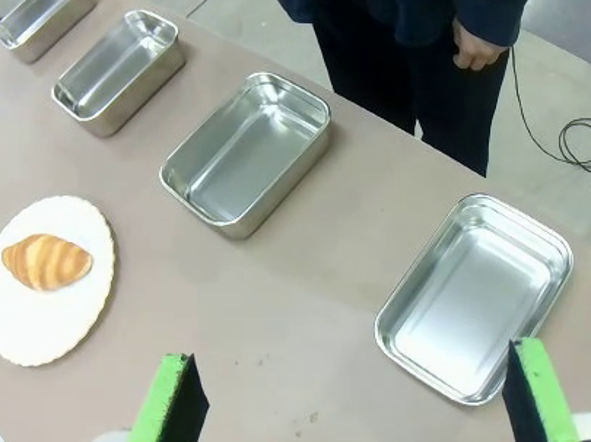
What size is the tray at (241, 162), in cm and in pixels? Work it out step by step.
True span: about 18.9 cm
Opposite edges: (195, 212), (304, 89)
Span in pixels = sqrt((304 - 195)^2 + (212 - 89)^2) = 164 px
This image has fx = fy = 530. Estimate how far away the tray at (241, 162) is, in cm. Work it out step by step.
Distance from the camera = focal length * true span / span in pixels = 530 * 18.9 / 164 = 61.1 cm
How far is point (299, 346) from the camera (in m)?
0.526
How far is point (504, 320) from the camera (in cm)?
50.6
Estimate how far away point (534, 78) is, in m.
1.688
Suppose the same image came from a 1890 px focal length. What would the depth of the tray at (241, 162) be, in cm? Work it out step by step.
Distance from the camera = focal length * true span / span in pixels = 1890 * 18.9 / 164 = 217.8 cm
